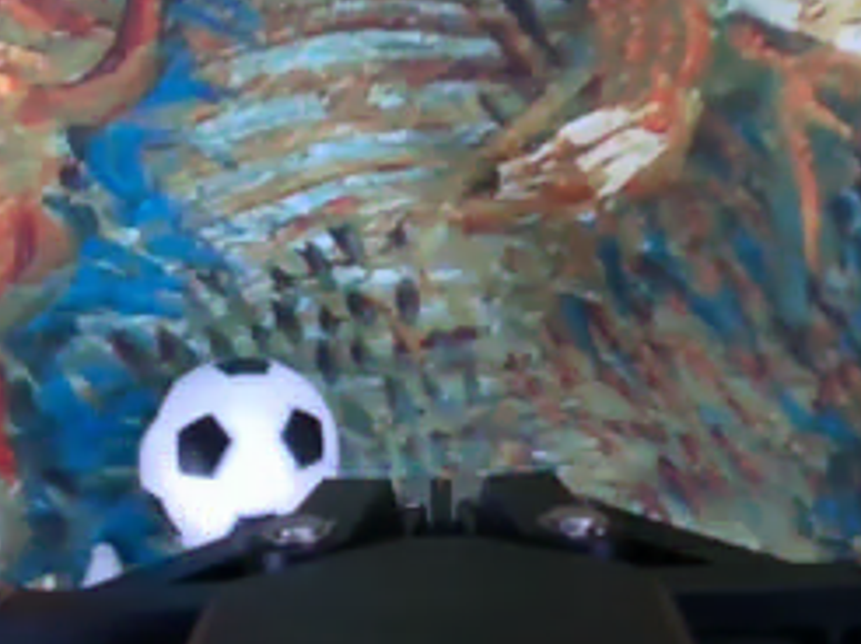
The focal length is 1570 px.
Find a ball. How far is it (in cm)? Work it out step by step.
Pixel: (236, 446)
Edge pixels: (144, 489), (322, 400)
Apparent size = sqrt((322 - 144)^2 + (489 - 400)^2) = 199 px
Physical size ≈ 3.6 cm
Distance = focal length * physical size / apparent size = 1570 * 3.6 / 199 = 28.4 cm
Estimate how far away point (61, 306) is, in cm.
30.1
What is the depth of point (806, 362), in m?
0.311
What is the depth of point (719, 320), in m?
0.309
